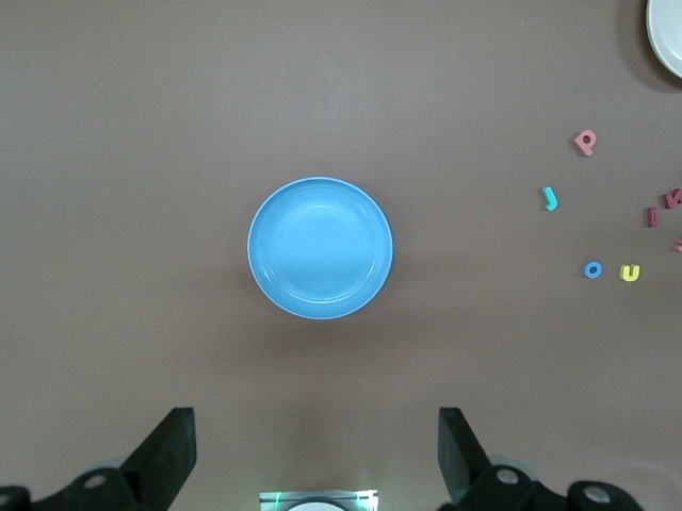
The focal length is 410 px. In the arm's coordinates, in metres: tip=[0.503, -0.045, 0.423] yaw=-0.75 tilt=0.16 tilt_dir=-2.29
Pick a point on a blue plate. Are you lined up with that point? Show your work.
Blue plate: at (321, 242)
Going straight down, the gripper lands at: (335, 230)
Offset right in the image ≈ -0.020 m
Offset up in the image ≈ -0.016 m
Image right, in the arm's axes = (cos(yaw), sin(yaw)) = (cos(-0.75), sin(-0.75)) = (0.732, -0.682)
Image up, in the arm's axes = (-sin(yaw), cos(yaw)) = (0.682, 0.732)
Move = offset right × image right + offset up × image up = -0.020 × (0.732, -0.682) + (-0.016) × (0.682, 0.732) = (-0.026, 0.002) m
New position = tip + move = (0.503, -0.045) + (-0.026, 0.002) = (0.477, -0.043) m
Distance to move = √((-0.026)² + 0.002²) = 0.026 m
Lined up (within 0.02 m)? 0.026 ≥ 0.02, so no
